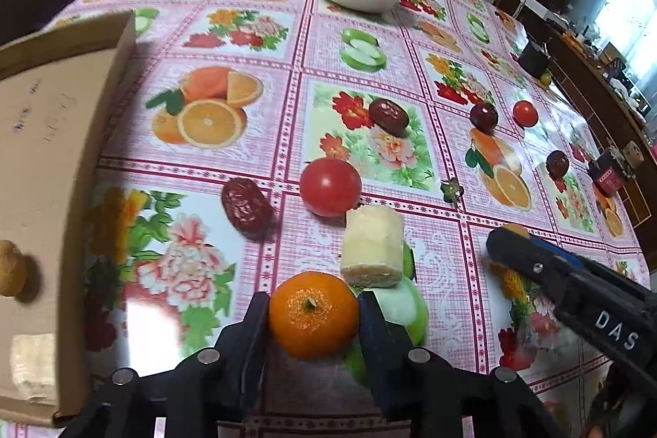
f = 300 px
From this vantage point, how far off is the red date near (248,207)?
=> Looking through the camera, the red date near (248,207) is about 13.5 cm away.
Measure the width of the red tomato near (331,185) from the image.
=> The width of the red tomato near (331,185) is 3.1 cm.
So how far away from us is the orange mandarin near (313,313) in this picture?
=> The estimated depth of the orange mandarin near (313,313) from the camera is 9.9 cm.
